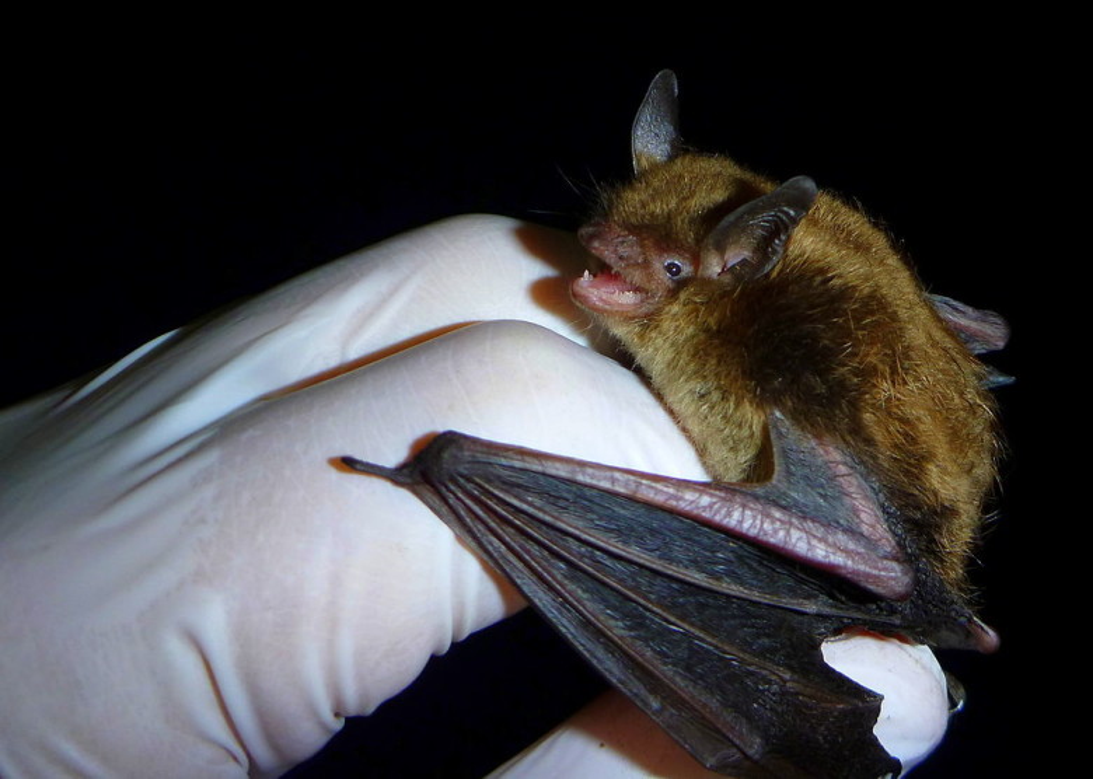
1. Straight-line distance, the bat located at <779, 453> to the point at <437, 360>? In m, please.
0.027 m
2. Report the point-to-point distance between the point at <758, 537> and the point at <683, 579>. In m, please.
0.006 m
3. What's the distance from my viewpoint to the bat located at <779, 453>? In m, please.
0.080 m
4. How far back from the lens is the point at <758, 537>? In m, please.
0.078 m
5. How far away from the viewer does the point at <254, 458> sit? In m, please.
0.080 m
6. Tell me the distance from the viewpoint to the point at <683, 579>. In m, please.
0.079 m
